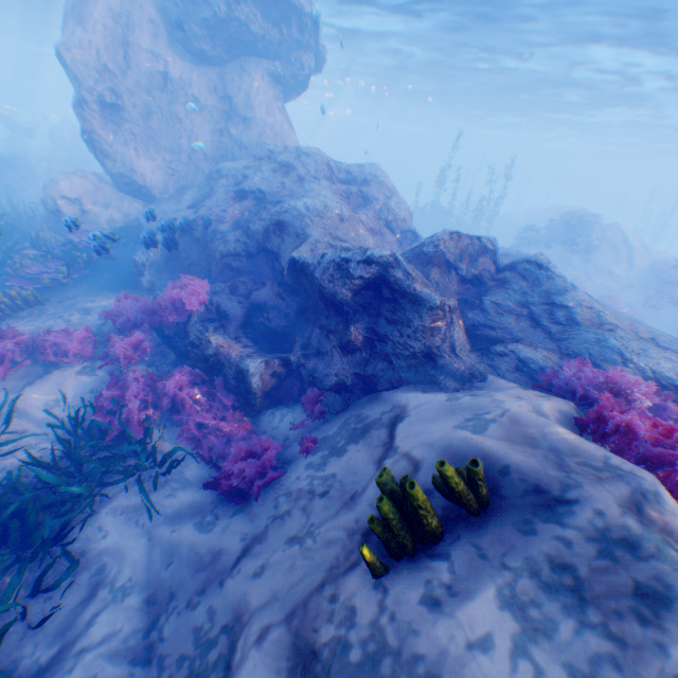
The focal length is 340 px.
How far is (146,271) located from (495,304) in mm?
10162

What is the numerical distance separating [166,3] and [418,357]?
18160 mm

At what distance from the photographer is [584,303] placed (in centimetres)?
707

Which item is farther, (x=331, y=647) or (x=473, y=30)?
(x=473, y=30)

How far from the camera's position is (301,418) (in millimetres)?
6859

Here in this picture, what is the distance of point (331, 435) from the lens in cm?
583

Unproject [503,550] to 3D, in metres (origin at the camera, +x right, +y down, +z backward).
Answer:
(1.26, 1.61, -2.59)

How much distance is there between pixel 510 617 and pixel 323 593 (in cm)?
170

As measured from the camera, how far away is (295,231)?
28.7ft

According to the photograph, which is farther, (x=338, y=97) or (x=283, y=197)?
(x=338, y=97)

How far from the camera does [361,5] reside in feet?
59.6

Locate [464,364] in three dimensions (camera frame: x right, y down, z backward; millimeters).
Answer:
(2233, 462, -6031)

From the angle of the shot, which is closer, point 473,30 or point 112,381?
point 112,381

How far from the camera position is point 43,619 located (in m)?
3.93

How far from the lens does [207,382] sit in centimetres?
749

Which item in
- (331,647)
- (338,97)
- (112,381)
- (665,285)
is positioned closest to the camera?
(331,647)

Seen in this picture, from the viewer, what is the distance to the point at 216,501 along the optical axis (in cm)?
570

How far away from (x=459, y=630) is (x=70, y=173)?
19041 mm

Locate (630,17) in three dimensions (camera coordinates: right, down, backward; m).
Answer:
(12.92, -14.23, -15.01)

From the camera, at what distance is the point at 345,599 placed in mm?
3006

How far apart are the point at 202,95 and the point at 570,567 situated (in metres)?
19.1

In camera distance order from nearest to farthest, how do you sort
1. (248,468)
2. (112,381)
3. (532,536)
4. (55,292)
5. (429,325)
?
(532,536), (248,468), (429,325), (112,381), (55,292)

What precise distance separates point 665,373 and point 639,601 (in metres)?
5.26
